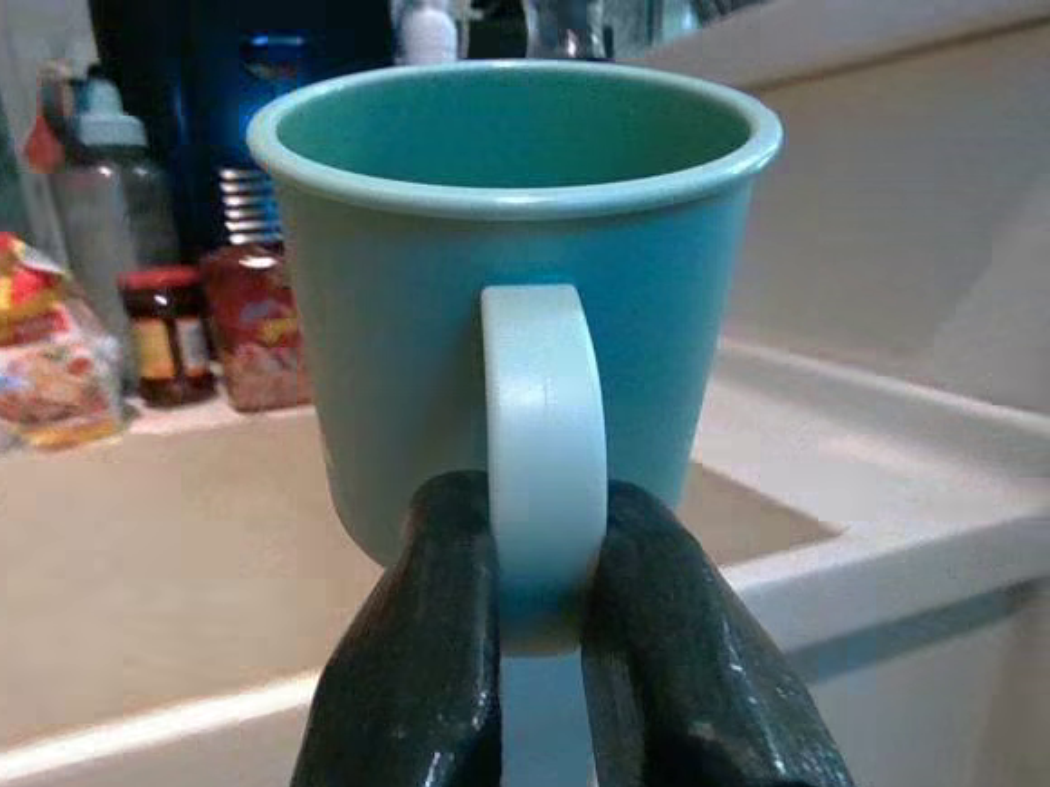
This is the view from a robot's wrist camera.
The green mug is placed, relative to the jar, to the right in this shot.
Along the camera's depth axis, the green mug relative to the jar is closer.
